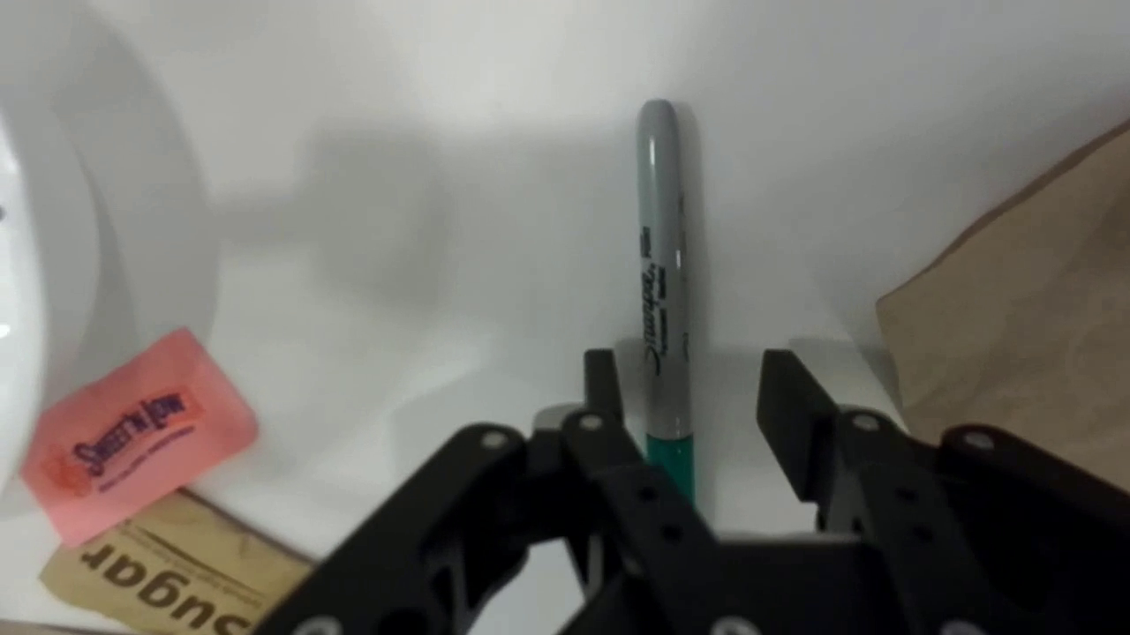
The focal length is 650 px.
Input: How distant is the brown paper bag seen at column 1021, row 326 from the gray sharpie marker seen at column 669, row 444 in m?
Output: ~0.105 metres
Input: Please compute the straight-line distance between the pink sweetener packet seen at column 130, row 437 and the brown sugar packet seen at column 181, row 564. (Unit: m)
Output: ~0.039 metres
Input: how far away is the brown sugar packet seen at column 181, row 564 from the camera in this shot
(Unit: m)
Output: ~0.181 metres
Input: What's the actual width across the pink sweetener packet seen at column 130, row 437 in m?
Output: ~0.035 metres
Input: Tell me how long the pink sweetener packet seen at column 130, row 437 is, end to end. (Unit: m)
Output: ~0.058 metres
